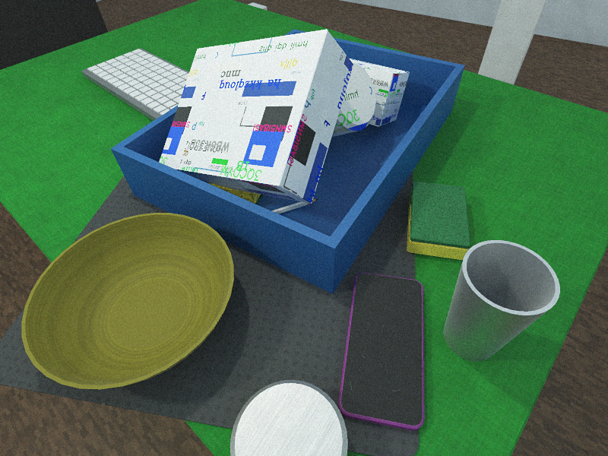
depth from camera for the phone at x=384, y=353 Approx. 33.7 cm.
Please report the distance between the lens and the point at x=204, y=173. Approx. 40.6 cm.
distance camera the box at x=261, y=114 Approx. 37.9 cm.
